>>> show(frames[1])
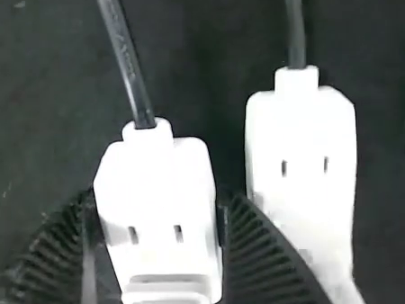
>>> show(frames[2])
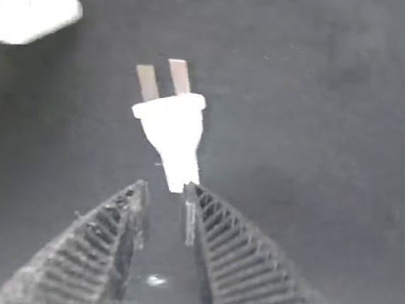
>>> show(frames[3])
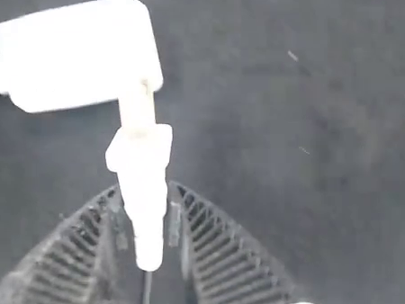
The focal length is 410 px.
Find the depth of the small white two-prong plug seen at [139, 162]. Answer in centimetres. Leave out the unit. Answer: 11.4
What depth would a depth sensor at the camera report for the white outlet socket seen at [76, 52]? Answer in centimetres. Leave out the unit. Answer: 13.1
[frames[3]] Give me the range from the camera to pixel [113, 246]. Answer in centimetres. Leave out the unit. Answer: 10.4
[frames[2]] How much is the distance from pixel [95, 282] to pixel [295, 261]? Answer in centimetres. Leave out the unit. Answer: 11.7
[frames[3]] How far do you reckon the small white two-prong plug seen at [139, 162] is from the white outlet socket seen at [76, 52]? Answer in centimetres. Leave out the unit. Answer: 4.6
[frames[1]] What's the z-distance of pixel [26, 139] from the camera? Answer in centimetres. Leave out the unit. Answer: 13.5
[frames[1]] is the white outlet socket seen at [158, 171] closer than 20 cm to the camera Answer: yes
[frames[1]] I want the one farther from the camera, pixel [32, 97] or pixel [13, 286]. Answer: pixel [32, 97]
